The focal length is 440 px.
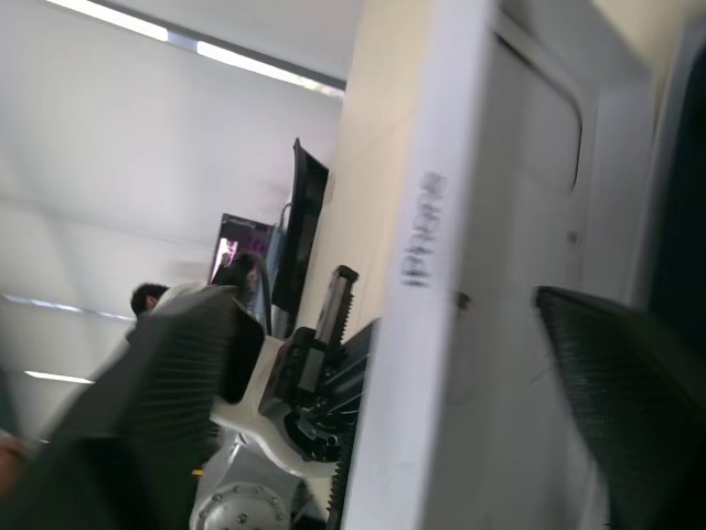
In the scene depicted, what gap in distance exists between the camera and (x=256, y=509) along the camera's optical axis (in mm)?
328

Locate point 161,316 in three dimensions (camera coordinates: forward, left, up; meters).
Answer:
(0.075, 0.032, -0.009)

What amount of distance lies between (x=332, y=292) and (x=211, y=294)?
0.14 metres

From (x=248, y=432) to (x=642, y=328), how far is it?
0.16 m

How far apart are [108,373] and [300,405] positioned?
13.6 centimetres

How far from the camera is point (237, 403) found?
0.613 ft

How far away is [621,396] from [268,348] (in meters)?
0.15

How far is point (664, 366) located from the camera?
6.5cm

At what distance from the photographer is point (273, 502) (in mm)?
332

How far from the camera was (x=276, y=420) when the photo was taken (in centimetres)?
19.1

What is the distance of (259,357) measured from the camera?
193 millimetres

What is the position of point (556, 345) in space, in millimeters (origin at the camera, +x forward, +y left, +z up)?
(93, -45, -17)

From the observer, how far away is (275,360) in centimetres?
19.4

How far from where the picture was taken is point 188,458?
0.07 m

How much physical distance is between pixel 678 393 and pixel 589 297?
0.03m

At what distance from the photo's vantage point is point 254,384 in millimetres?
189

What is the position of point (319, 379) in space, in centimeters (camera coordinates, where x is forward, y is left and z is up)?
(19.7, 1.3, -5.2)
